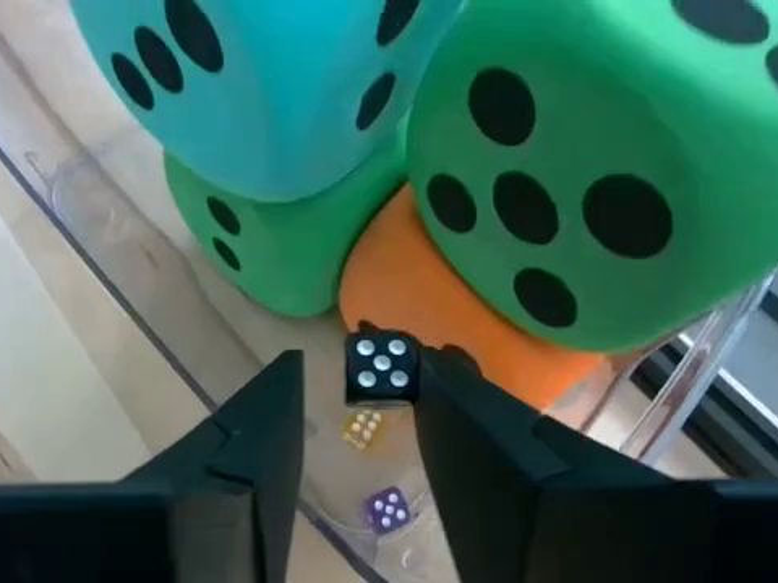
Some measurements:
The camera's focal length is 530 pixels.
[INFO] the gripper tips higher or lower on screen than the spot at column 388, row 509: higher
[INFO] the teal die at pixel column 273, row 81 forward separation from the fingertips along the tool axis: 0.8 in
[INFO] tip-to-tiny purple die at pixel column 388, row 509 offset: right: 0.7 in, down: 3.6 in, forward: 2.5 in
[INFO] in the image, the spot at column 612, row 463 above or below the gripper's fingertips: below
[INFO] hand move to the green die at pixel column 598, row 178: right: 1.7 in, up: 1.6 in, forward: 0.2 in
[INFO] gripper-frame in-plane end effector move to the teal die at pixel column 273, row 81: left: 0.8 in, up: 2.3 in
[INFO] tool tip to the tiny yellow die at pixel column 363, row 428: 4.4 in
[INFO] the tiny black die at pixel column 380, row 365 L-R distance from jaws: right: 0.1 in
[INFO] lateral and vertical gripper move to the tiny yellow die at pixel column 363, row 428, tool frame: right: 0.3 in, down: 2.8 in
